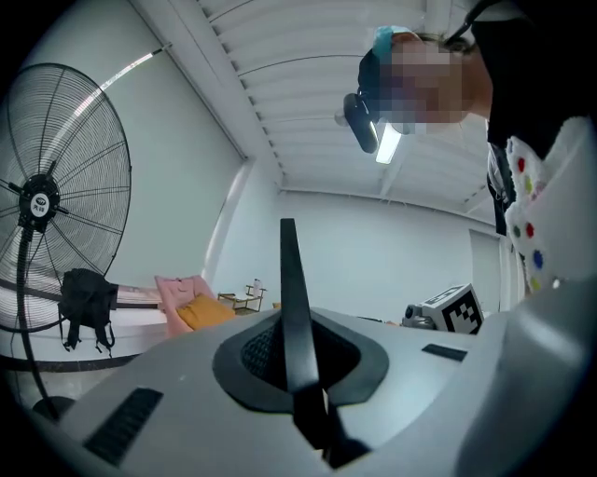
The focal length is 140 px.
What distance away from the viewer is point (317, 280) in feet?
7.175

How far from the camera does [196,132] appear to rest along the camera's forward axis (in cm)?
108.7

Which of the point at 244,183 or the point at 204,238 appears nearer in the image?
the point at 204,238

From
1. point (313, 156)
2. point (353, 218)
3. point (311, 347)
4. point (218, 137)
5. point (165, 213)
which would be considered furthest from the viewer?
point (353, 218)

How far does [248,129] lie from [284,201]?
148.5 centimetres

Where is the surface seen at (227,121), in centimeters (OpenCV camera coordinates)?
(-82.7, -144.3, 133.9)

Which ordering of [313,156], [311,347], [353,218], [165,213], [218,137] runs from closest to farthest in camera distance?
[311,347], [165,213], [218,137], [313,156], [353,218]

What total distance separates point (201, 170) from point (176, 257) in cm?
97.0

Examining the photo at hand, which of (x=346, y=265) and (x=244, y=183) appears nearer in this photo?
(x=244, y=183)

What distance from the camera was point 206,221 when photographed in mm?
1497

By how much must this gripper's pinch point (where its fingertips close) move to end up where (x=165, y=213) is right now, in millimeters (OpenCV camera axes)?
(-1173, -276, 892)

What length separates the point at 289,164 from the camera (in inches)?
93.53

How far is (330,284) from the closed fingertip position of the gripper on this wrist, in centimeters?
220.3

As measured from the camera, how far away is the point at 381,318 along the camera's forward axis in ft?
5.917

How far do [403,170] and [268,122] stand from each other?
2.123 m

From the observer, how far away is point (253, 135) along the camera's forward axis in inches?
63.18

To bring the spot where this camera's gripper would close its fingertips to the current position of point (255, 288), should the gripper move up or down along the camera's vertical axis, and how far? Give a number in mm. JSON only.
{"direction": "down", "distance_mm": 677}

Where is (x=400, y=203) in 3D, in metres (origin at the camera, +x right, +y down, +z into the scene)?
(2.013, -0.662, 2.261)

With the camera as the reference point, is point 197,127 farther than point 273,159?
No

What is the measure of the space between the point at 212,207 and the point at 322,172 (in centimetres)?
190.5

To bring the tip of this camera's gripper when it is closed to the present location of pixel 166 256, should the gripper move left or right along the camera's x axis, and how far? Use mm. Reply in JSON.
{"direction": "left", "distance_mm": 1214}

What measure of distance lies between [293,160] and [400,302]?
9.677ft

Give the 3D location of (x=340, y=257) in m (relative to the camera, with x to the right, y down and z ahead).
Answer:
(0.745, 0.316, 2.227)

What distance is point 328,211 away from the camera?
8.248 ft

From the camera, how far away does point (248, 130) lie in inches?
59.89

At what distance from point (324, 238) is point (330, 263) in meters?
0.427

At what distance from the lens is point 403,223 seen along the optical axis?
2.153m
